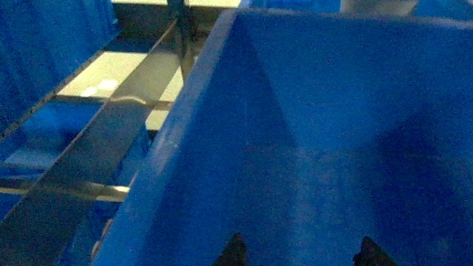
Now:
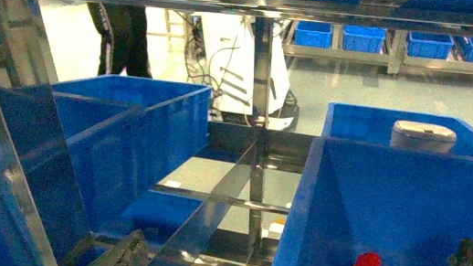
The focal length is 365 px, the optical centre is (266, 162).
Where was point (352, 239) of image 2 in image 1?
[293, 140]
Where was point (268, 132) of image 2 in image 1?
[191, 8]
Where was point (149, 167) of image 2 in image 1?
[23, 79]
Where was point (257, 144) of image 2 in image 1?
[179, 27]
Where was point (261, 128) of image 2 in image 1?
[180, 5]
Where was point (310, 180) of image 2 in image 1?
[195, 83]
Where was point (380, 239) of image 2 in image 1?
[325, 137]
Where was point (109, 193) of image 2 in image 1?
out of view
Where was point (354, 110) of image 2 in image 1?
out of view
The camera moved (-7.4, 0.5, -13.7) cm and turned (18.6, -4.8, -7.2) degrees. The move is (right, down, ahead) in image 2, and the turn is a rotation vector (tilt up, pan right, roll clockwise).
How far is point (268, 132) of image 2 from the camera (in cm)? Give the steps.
In image 1: (191, 8)
Lens distortion: small
With the camera's turn undone = (191, 8) rotated by (-18.6, 4.8, 7.2) degrees = (238, 130)
Shift in x = 238 − 268 = -30 px
Pixels from centre = 238 − 266 = -28 px
Depth = (focal length × move right − pixels from centre × move ahead) ÷ shift = (365 × (-7.4) − (-28) × (-13.7)) ÷ (-30) = (-2701 − 383.6) ÷ (-30) = -3084.6 ÷ (-30) = 102.8 cm
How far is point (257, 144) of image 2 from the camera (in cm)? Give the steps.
In image 1: (179, 27)
Lens distortion: small
With the camera's turn undone = (179, 27) rotated by (-18.6, 4.8, 7.2) degrees = (224, 145)
Shift in x = 224 − 257 = -33 px
Pixels from centre = 224 − 266 = -42 px
Depth = (focal length × move right − pixels from centre × move ahead) ÷ shift = (365 × (-7.4) − (-42) × (-13.7)) ÷ (-33) = (-2701 − 575.4) ÷ (-33) = -3276.4 ÷ (-33) = 99.3 cm
